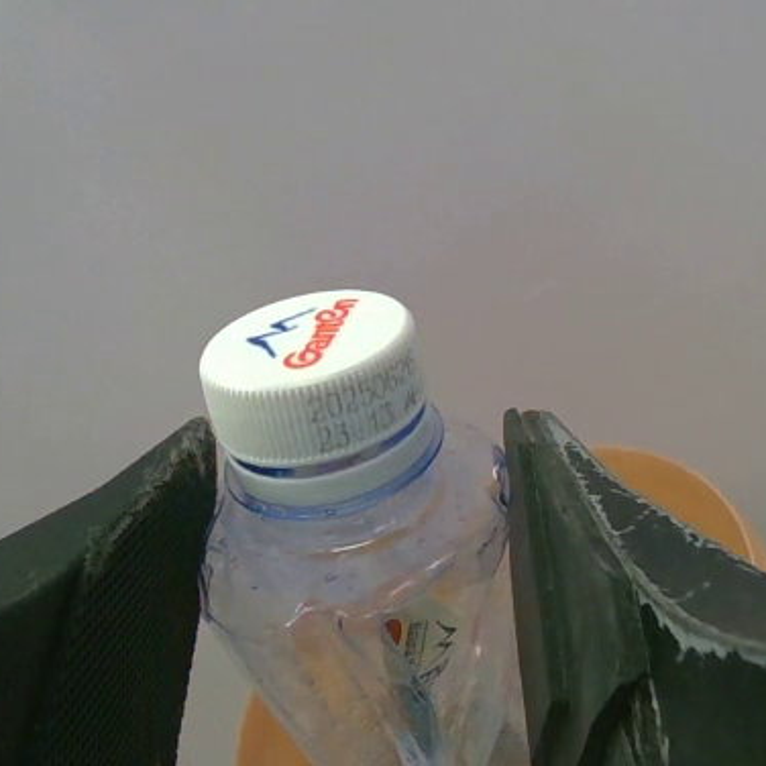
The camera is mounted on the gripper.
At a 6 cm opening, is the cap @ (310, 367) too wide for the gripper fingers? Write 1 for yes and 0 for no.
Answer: 0
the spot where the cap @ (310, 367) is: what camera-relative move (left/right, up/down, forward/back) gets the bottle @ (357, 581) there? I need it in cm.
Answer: left 0.6 cm / up 3.0 cm / back 0.2 cm
